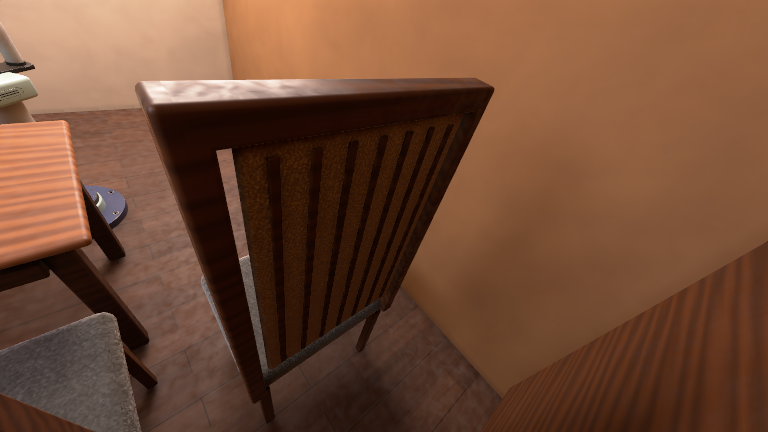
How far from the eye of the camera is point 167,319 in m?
1.319

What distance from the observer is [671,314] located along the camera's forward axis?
61.6 centimetres

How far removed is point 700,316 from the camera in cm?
52.9

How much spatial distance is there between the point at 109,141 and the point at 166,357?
1.959 meters

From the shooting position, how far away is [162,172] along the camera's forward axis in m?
2.028

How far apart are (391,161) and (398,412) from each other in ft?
4.180

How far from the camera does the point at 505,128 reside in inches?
38.00

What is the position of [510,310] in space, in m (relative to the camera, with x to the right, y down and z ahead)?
(0.561, 0.419, 1.194)

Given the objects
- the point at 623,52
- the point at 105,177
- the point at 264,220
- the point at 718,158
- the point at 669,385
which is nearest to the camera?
the point at 264,220

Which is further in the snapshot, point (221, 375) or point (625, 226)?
point (221, 375)

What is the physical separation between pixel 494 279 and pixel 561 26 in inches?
36.72

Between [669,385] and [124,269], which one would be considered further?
[124,269]

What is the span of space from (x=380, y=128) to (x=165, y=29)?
3101mm

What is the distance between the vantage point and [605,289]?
0.890 metres

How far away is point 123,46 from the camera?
7.401ft

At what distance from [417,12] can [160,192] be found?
198.9cm

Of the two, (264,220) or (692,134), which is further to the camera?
(692,134)

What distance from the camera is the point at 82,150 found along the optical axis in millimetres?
2006

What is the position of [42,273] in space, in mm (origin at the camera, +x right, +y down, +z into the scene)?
(-953, 160, 751)

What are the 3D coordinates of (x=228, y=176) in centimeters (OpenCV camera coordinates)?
(-124.7, -31.7, 216.0)

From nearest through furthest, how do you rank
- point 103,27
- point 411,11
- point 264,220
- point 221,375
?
point 264,220 < point 411,11 < point 221,375 < point 103,27

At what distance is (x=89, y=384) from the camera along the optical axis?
2.349 ft

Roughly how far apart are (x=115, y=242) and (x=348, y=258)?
154.3 cm
